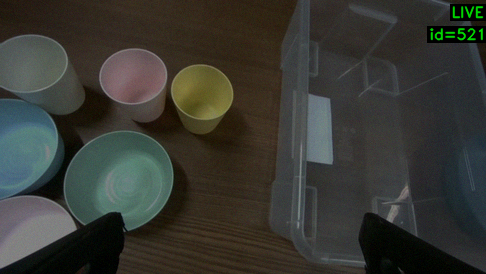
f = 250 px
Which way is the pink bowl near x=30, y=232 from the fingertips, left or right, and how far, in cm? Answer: 24.9 left
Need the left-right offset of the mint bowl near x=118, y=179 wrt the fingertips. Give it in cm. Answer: 16.5 left
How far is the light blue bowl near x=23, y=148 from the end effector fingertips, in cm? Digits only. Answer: 35.9
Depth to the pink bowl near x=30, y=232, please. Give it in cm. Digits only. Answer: 28.7
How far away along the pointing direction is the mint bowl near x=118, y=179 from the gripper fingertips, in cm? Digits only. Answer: 19.6
